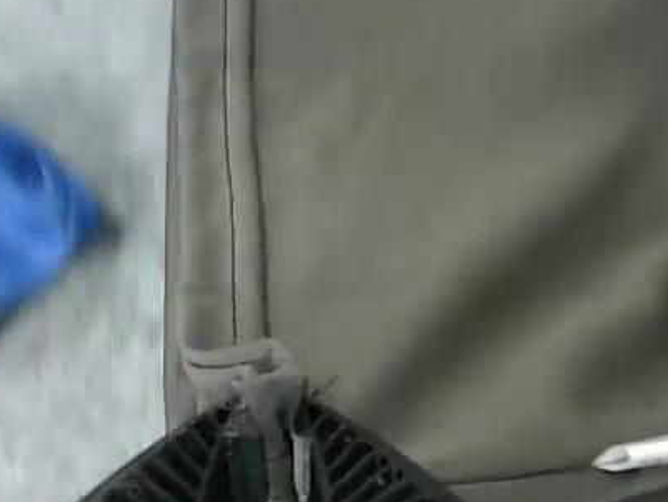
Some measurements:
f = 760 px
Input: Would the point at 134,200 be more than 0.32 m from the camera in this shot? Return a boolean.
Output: False
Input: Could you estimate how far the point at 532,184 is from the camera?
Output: Its depth is about 0.190 m.
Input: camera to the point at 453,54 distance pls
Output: The camera is 0.196 m from the point at 453,54.
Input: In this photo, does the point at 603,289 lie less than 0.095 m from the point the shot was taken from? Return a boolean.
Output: False
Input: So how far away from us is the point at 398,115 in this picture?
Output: Roughly 0.193 m.
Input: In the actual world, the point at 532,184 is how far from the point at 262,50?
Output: Around 0.075 m, point to point.
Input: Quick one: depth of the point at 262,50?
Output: 0.189 m or so.
